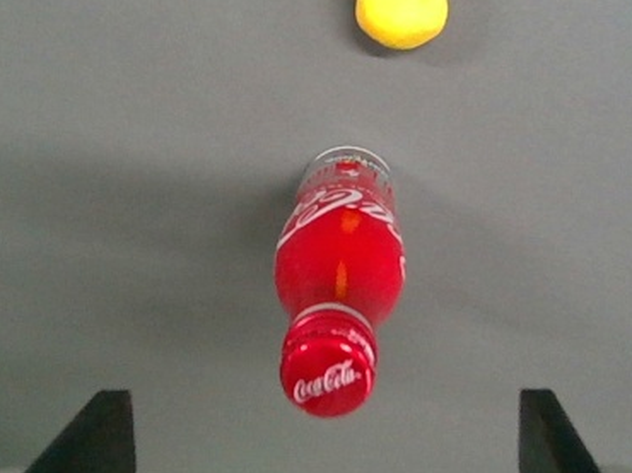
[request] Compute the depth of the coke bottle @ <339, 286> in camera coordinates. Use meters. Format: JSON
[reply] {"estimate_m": 0.220}
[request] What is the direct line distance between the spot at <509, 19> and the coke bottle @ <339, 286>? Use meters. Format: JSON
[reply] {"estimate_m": 0.190}
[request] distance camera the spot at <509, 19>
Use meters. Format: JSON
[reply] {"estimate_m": 0.326}
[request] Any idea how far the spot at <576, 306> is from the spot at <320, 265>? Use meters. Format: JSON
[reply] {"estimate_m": 0.215}
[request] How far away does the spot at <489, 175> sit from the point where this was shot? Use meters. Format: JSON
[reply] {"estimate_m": 0.356}
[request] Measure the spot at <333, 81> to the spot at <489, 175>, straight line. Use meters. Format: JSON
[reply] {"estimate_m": 0.099}
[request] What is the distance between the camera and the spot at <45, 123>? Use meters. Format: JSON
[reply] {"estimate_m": 0.361}
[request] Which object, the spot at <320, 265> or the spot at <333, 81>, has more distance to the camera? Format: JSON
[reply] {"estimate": "spot at <333, 81>"}
